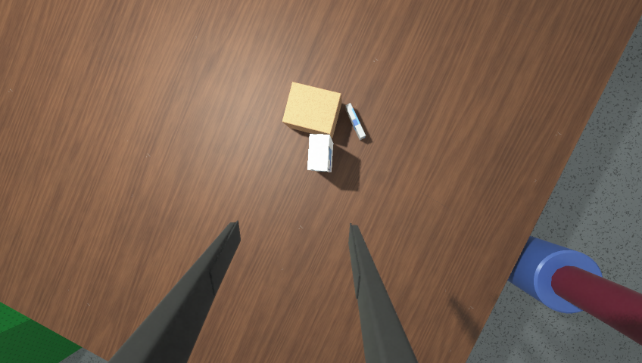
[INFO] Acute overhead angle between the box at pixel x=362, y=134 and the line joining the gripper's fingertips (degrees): 64
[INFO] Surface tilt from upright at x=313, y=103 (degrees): 90
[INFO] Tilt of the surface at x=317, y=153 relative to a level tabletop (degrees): 0
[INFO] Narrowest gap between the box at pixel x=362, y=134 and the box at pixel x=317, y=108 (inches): 0.3
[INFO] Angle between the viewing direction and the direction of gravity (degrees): 6
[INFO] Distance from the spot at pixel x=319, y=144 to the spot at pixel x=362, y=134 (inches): 3.5
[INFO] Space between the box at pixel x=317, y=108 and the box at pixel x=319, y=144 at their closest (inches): 0.3
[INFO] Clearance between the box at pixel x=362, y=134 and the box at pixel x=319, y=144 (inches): 1.5
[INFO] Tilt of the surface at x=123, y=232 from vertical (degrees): 90
